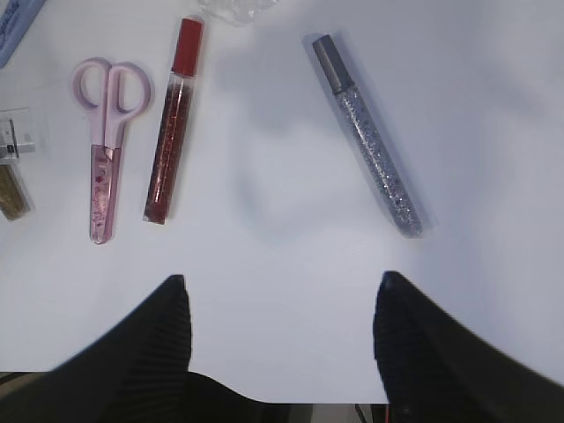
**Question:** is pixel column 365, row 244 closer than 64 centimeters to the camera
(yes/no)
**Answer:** yes

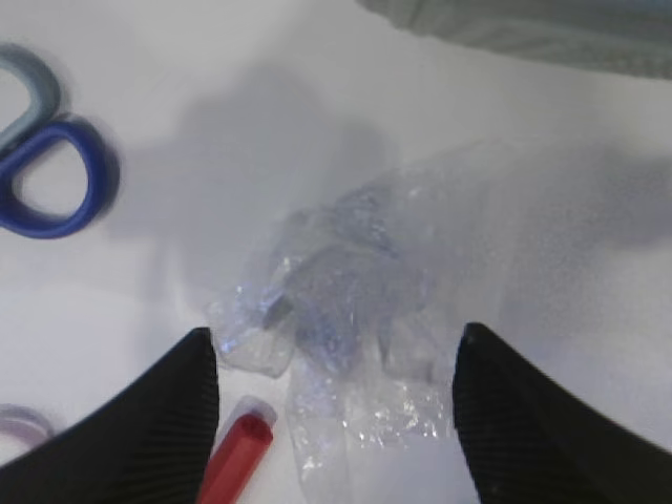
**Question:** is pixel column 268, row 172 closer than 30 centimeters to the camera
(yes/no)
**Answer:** yes

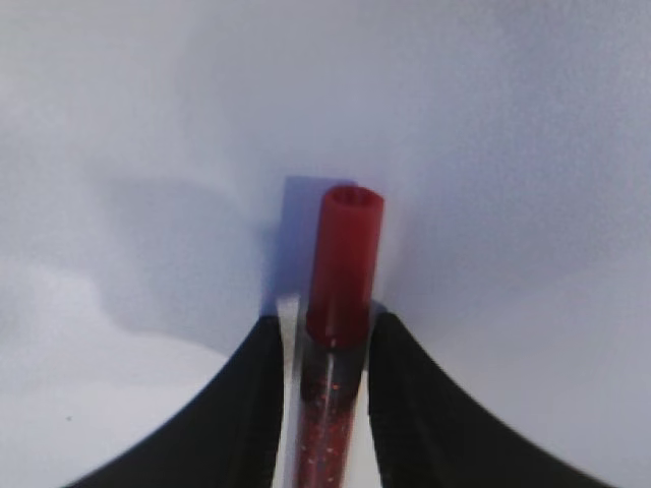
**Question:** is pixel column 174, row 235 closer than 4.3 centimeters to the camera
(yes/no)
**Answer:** no

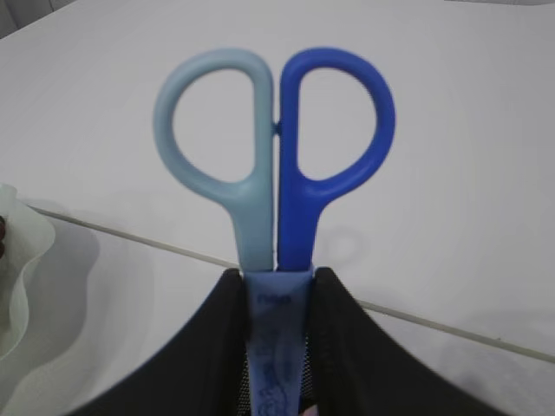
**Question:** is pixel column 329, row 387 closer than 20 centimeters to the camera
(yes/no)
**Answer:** yes

